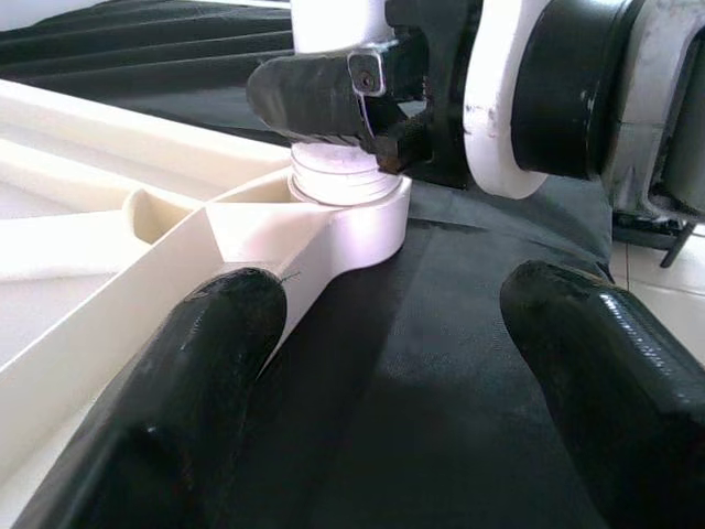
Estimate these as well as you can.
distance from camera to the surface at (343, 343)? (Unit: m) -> 0.185 metres
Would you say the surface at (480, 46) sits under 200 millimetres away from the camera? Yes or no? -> yes
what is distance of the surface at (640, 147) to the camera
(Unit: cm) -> 8.7 centimetres
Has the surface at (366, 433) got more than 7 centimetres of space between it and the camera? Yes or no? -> yes
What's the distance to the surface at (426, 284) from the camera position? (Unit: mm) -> 212 millimetres
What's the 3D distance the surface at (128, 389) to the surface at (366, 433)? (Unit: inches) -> 4.3 inches
